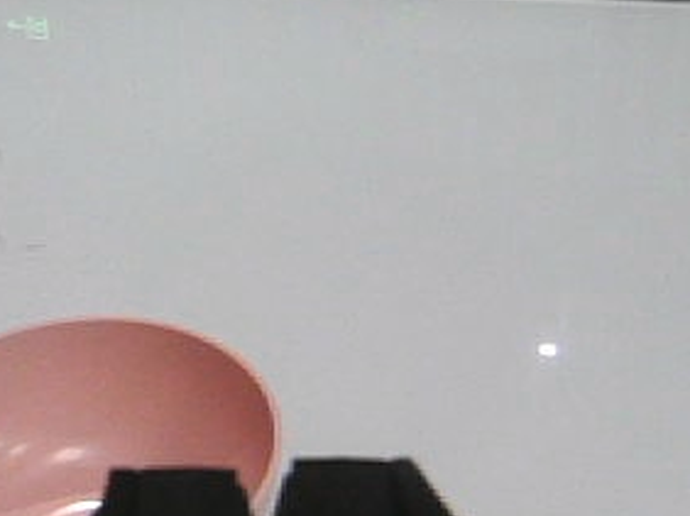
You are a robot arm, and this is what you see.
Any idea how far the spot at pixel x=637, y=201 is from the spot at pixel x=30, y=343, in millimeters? 337
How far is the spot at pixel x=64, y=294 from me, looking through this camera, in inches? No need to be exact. 22
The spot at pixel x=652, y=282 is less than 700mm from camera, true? Yes.
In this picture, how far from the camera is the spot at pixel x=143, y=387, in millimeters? 432
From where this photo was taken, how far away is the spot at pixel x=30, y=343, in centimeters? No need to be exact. 43
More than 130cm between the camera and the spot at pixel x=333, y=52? No.
